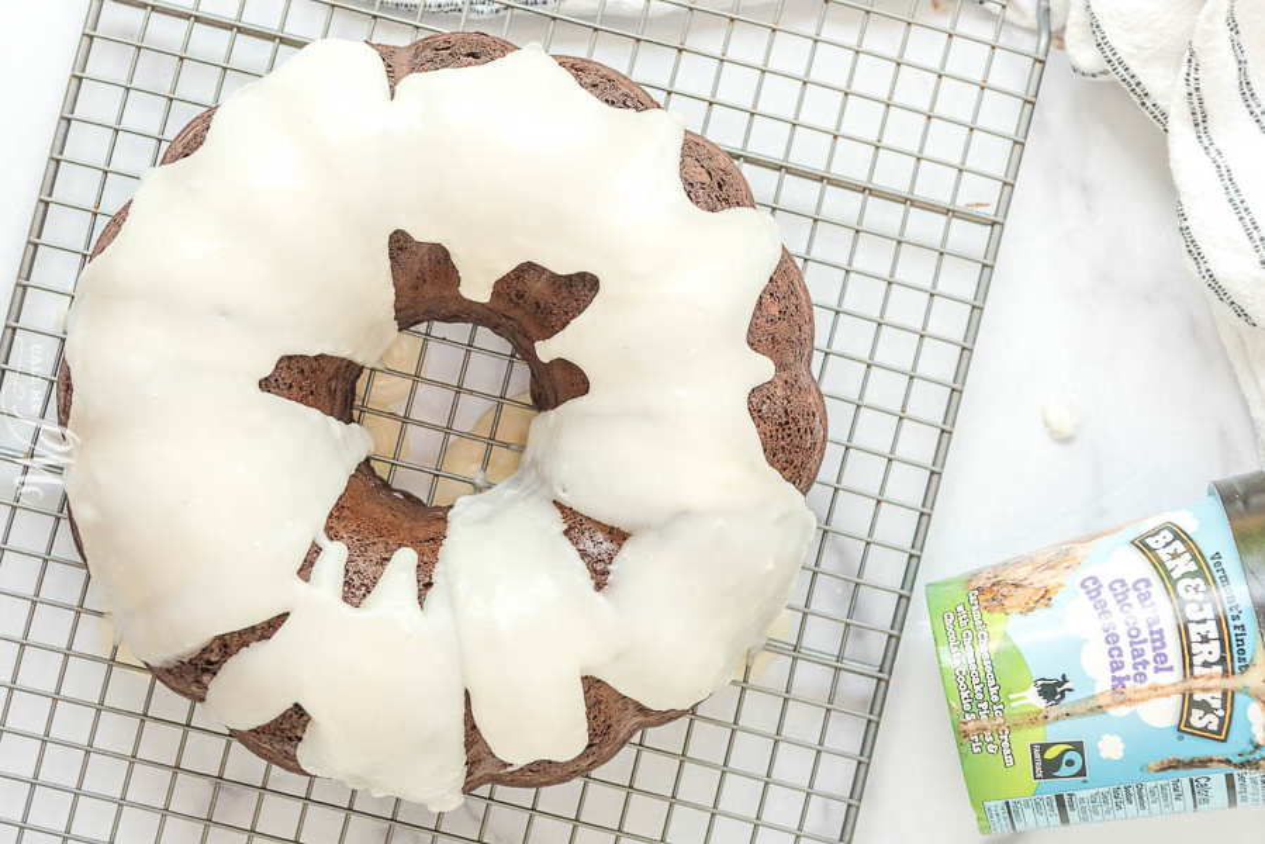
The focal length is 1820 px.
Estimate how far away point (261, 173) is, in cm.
54.6
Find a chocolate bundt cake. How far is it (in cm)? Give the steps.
Location: (379, 505)
Opposite edges: (58, 415), (823, 438)
Apparent size = √((823 - 58)² + (438 - 415)²) = 765 px
Actual size ≈ 24.0 cm
Depth = focal length · actual size / apparent size = 1820 · 24.0 / 765 = 57.1 cm
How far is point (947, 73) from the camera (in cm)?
64.3
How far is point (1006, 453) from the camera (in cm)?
66.1
